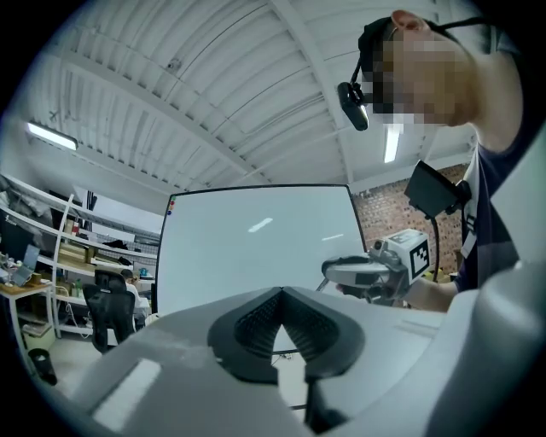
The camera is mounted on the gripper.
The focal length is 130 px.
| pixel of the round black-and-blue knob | Not in frame |
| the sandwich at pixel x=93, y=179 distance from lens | No sandwich visible |
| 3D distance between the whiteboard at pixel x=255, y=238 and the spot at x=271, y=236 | 8.0 centimeters |
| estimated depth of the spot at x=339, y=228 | 64.7 centimeters |
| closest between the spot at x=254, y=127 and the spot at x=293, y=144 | The spot at x=254, y=127 |
